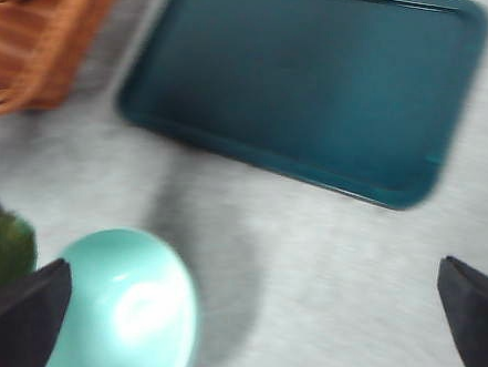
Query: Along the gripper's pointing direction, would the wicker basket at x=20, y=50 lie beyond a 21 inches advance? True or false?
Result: False
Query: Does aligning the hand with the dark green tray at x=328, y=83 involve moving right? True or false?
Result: True
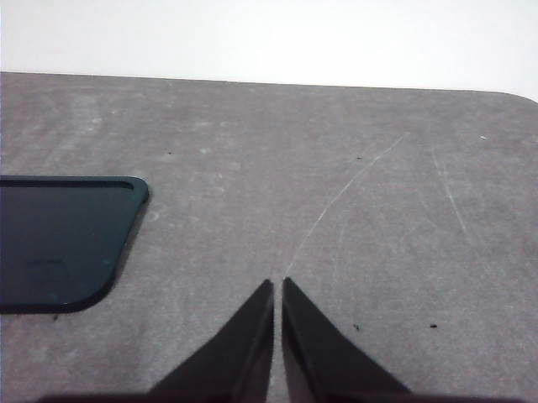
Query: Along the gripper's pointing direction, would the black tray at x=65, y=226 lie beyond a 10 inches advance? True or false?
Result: False
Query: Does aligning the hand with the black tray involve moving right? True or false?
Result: False
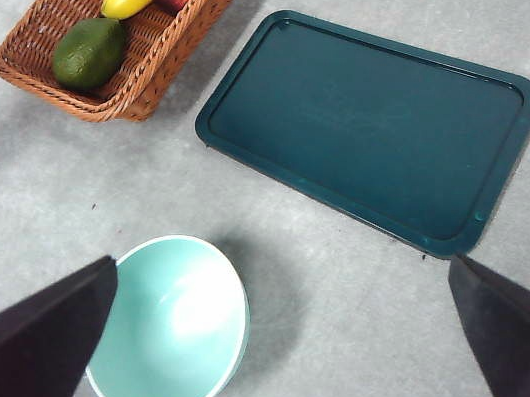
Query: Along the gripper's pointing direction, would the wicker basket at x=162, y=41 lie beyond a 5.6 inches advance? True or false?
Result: True
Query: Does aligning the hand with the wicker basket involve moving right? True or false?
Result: False
